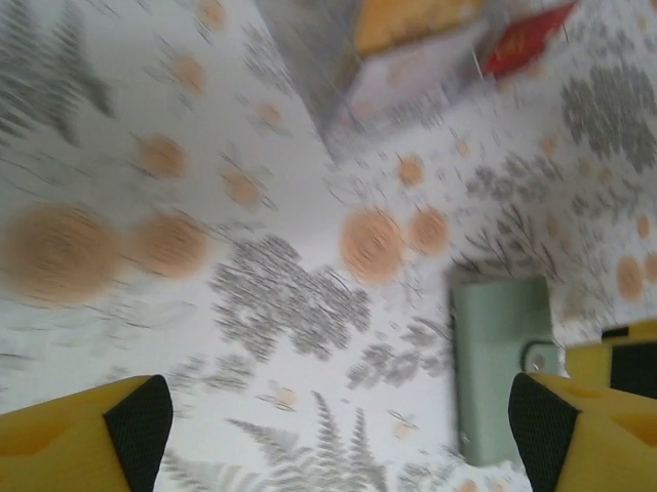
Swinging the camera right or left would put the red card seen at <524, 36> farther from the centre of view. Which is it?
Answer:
Left
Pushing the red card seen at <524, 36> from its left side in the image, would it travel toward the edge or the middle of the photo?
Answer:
The edge
